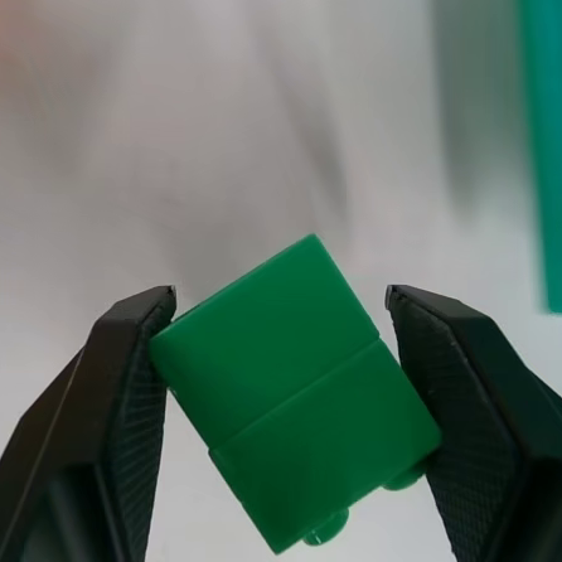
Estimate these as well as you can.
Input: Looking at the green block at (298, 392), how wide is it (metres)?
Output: 0.033 metres.
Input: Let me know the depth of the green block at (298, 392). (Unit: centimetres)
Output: 7.8 centimetres.
